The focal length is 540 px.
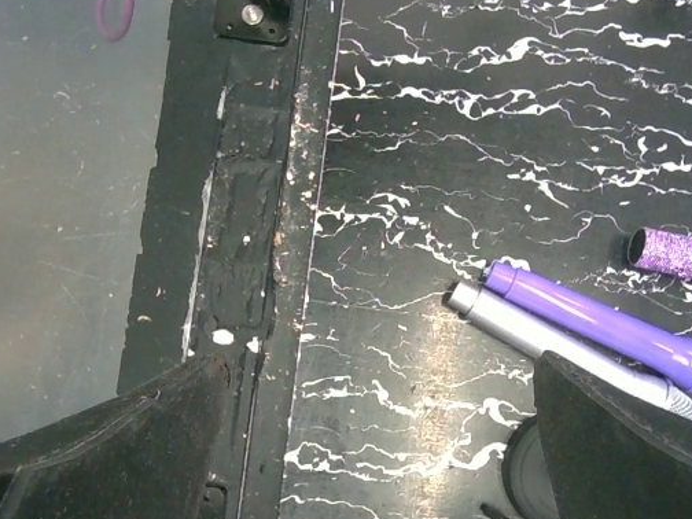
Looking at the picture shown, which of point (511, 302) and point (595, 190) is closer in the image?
point (511, 302)

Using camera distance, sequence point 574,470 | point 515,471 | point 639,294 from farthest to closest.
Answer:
point 639,294 > point 515,471 > point 574,470

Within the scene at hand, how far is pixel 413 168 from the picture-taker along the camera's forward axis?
20.03 inches

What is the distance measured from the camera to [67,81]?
0.525m

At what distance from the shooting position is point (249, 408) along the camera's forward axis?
18.91 inches

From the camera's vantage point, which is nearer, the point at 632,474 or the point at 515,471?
the point at 632,474

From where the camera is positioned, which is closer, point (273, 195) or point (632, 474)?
point (632, 474)

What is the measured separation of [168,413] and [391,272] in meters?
0.392

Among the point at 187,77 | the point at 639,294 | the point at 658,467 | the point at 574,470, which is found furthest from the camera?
the point at 187,77

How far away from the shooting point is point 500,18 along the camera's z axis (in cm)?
53.1

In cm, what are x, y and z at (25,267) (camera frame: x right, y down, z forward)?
(-28.5, 0.7, 49.8)

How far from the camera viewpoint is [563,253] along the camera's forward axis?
494 mm

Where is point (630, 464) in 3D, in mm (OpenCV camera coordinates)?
(48, 35, 85)

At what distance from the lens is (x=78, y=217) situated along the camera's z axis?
1.654 feet

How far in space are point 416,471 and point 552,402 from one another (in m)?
0.372

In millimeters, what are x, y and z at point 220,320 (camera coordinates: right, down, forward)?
(-112, 55, 491)

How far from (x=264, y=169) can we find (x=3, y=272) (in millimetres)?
249

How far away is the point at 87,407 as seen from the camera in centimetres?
47.8

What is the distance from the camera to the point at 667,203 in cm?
50.1

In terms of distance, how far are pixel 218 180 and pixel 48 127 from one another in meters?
0.163

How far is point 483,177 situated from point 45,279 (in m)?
0.409

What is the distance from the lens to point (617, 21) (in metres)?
0.530

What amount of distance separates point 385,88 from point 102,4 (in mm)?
279
